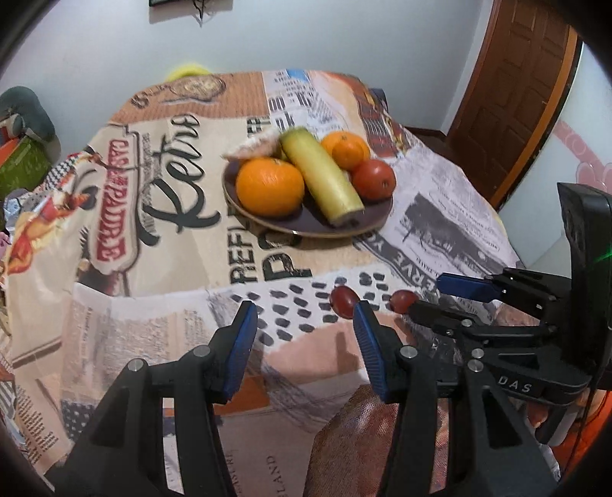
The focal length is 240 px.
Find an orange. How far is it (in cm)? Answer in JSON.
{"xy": [268, 185], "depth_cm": 19.0}
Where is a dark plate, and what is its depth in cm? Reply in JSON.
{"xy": [309, 221], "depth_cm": 22.4}
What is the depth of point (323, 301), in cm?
18.5
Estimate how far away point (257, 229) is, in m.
0.222
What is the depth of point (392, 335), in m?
0.084
